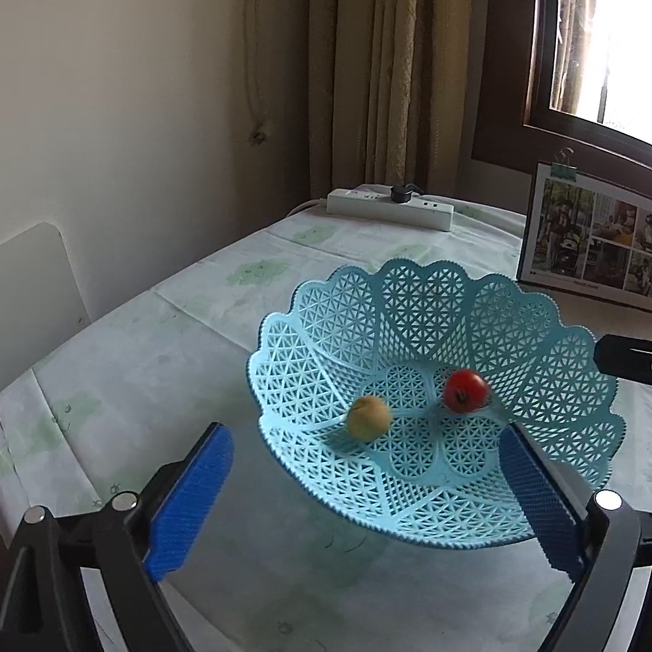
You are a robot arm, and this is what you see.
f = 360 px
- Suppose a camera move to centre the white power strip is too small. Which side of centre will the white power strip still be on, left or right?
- Right.
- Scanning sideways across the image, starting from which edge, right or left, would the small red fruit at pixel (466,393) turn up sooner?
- Right.
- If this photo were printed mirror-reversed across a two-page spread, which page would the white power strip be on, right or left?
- Left.
